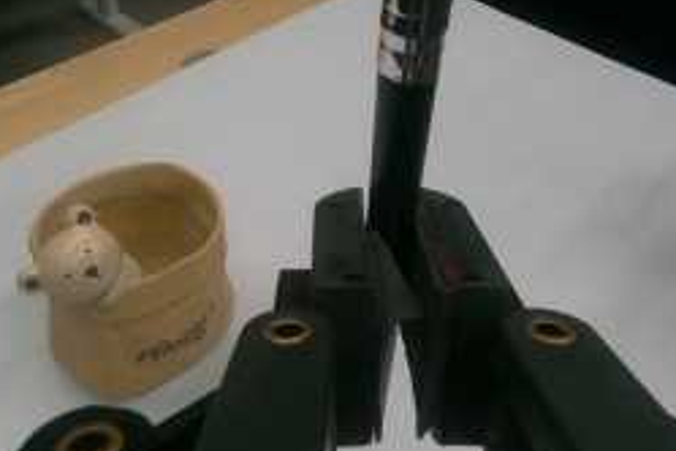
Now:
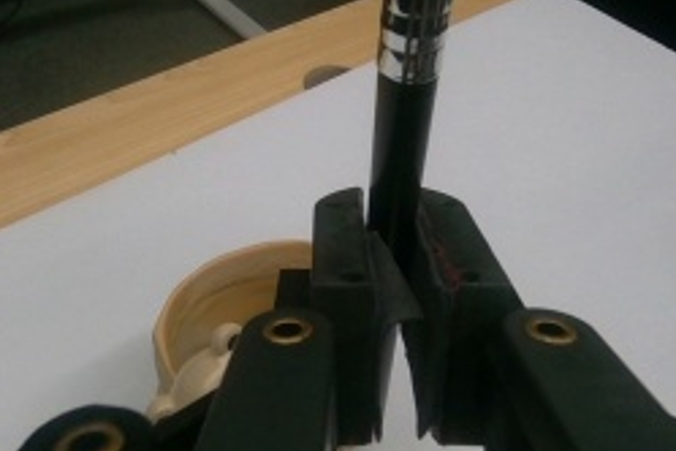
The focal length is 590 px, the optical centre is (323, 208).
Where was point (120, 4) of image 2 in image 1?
[22, 32]
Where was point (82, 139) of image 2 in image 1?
out of view
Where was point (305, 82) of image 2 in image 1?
[183, 63]
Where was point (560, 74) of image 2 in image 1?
hidden
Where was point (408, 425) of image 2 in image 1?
hidden
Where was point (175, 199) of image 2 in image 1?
[62, 168]
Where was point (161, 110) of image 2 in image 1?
[48, 99]
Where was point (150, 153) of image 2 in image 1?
[40, 136]
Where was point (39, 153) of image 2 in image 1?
out of view
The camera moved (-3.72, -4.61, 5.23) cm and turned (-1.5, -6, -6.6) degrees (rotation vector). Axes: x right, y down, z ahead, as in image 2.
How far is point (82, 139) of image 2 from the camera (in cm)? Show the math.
In image 1: out of view, so can't triangulate
Depth by eye: about 38.1 cm
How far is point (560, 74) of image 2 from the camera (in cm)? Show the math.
In image 1: hidden, so can't triangulate
Depth by eye: about 44.6 cm
